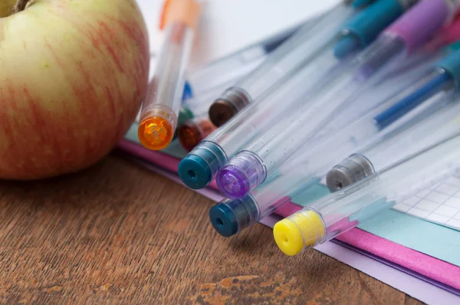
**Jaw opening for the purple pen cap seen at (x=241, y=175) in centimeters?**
0.8 cm

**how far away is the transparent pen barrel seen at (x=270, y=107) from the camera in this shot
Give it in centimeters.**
19.1 cm

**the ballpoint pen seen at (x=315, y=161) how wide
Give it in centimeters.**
0.8 cm

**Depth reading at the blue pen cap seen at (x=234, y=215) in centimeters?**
17.1 cm

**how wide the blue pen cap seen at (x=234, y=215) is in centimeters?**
0.8 cm

